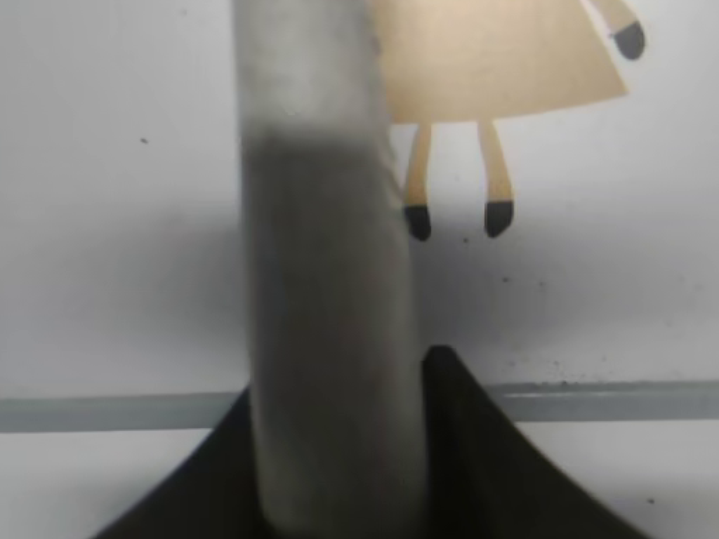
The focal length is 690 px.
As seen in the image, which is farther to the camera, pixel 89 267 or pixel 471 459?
pixel 89 267

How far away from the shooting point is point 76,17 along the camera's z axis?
0.391 ft

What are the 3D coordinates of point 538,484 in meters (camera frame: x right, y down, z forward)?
(0.020, 0.025, 0.078)

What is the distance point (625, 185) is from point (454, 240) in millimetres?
29

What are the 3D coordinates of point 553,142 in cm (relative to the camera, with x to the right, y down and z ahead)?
(3.2, -2.1, 11.2)

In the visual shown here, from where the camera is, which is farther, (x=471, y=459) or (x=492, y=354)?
(x=492, y=354)

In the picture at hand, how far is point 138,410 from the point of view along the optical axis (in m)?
0.137

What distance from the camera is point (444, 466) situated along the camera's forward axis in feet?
0.311

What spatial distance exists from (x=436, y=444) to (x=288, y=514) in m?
0.028

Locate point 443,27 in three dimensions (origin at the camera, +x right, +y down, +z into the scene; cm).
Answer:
(1.3, -3.9, 11.0)

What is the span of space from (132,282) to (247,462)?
5.8 centimetres

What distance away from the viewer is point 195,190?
0.406 ft

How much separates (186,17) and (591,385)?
9.4cm

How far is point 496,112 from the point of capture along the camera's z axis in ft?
0.367

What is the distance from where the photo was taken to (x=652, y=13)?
105 mm

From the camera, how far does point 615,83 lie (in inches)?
4.25

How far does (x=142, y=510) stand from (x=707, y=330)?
0.304 ft

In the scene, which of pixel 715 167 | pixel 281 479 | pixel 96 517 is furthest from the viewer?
pixel 96 517

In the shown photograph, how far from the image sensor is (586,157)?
0.111 m

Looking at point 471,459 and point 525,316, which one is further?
point 525,316

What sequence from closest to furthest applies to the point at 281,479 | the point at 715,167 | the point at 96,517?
the point at 281,479 < the point at 715,167 < the point at 96,517

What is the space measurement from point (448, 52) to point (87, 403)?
3.78 inches

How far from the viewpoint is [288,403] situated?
0.079 metres
